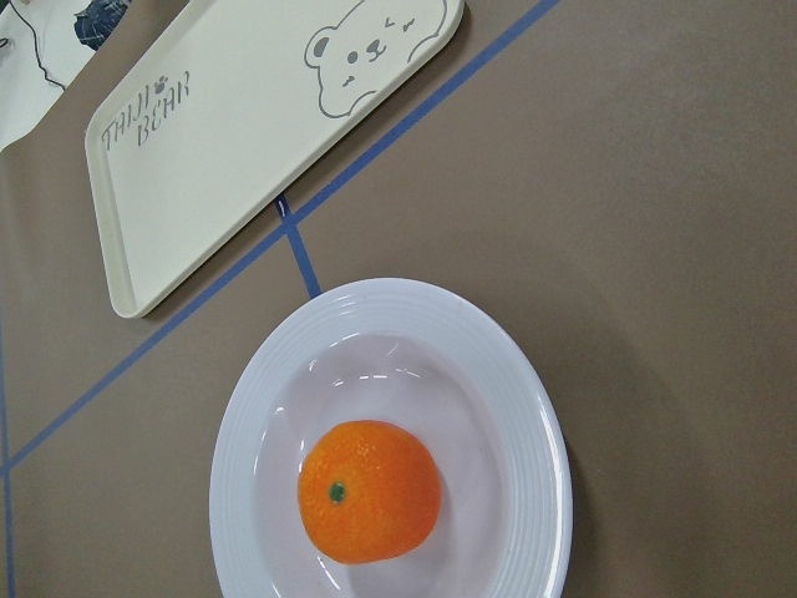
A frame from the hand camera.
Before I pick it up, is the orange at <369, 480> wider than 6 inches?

no

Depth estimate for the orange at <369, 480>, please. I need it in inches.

10.7

